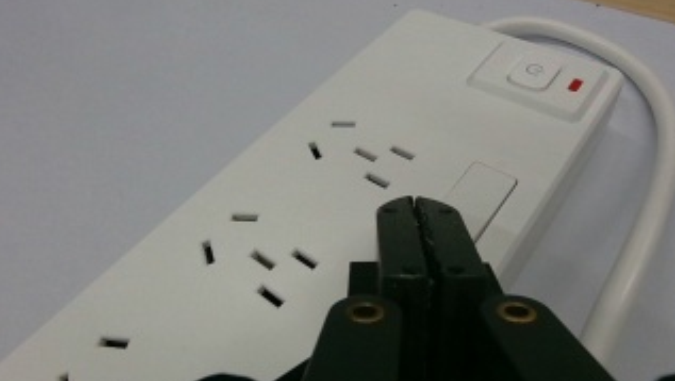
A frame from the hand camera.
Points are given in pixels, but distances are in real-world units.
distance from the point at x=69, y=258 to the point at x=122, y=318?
0.061 m
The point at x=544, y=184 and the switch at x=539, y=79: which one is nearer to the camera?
The point at x=544, y=184
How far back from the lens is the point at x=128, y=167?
0.189 m
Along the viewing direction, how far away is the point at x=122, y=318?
0.117 m
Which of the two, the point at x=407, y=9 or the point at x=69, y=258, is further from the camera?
The point at x=407, y=9
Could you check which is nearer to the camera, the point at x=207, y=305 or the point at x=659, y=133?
The point at x=207, y=305
